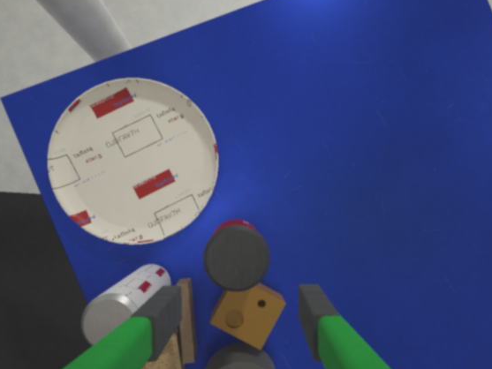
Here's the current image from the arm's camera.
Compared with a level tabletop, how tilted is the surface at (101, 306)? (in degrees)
1 deg.
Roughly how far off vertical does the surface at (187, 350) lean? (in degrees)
90 deg.
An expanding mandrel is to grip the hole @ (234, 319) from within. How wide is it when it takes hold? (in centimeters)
2.4 cm.
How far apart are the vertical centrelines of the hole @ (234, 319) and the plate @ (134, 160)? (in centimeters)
24.4 cm.
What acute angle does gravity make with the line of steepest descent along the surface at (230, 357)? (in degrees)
0 deg.
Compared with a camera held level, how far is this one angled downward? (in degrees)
85 deg.
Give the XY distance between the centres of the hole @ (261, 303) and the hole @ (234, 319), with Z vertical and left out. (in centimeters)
3.9 cm.
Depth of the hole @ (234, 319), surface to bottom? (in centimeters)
0.6 cm.
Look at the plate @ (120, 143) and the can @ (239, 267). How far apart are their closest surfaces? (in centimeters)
3.1 cm.
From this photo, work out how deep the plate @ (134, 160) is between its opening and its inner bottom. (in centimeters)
1.3 cm.
